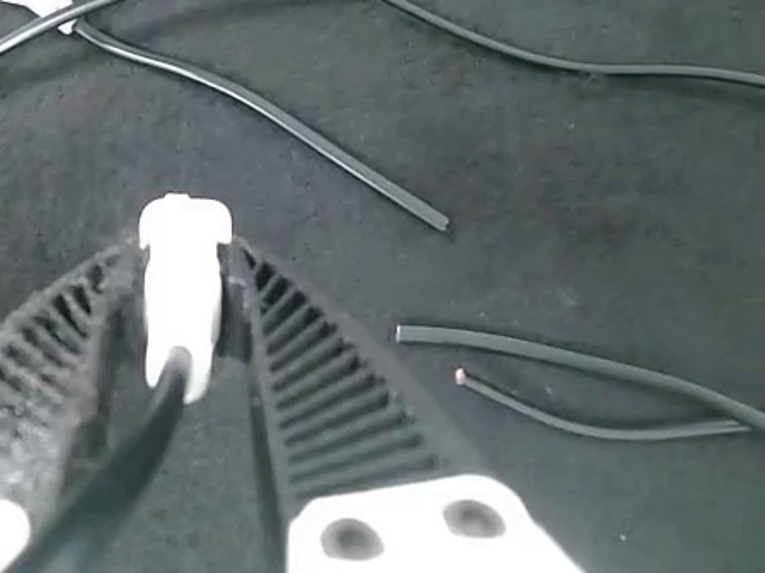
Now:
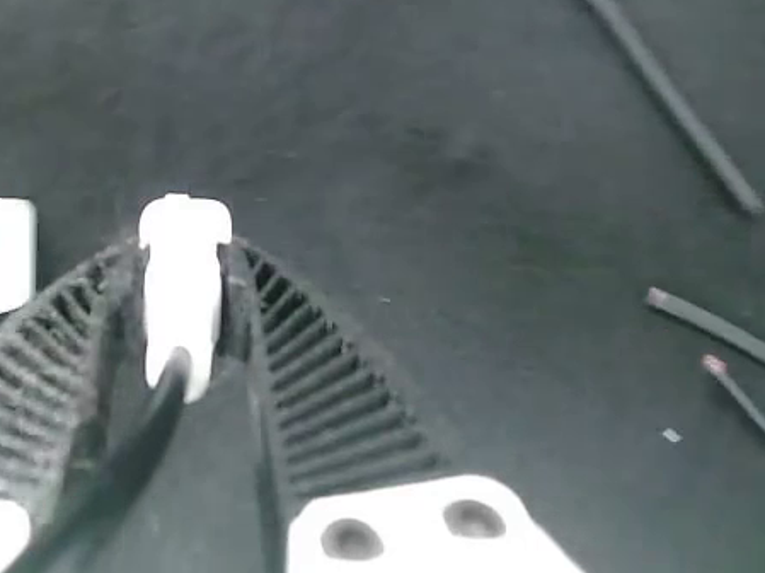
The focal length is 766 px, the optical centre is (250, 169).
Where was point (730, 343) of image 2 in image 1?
[478, 348]
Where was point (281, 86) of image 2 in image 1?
[25, 266]
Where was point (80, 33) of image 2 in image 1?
out of view
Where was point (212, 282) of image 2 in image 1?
moved
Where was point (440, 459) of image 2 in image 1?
on the gripper
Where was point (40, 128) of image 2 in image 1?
out of view
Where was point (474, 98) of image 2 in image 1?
hidden
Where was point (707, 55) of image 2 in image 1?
[364, 114]
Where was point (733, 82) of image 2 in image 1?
[393, 128]
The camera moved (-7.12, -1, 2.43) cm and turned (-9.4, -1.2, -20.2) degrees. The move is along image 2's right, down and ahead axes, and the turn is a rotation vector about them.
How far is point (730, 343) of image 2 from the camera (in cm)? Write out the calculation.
Match in image 1: (478, 348)
Lens distortion: small
Corrected for the turn = (478, 348) rotated by (9.4, 1.2, 20.2) degrees = (435, 290)
Parallax in x = 435 − 730 = -295 px
Pixels from centre = 435 − 250 = 185 px
Depth = (focal length × move right − pixels from centre × move ahead) / parallax = (766 × (-7.12) − 185 × 2.43) / (-295) = (-5453.92 − 449.55) / (-295) = -5903.47 / (-295) = 20.0 cm
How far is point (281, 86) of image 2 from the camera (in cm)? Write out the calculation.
Match in image 1: (25, 266)
Lens distortion: small
Corrected for the turn = (25, 266) rotated by (9.4, 1.2, 20.2) degrees = (44, 62)
Parallax in x = 44 − 281 = -237 px
Pixels from centre = 44 − 250 = -206 px
Depth = (focal length × move right − pixels from centre × move ahead) / parallax = (766 × (-7.12) − (-206) × 2.43) / (-237) = (-5453.92 − (-500.58)) / (-237) = -4953.34 / (-237) = 20.9 cm
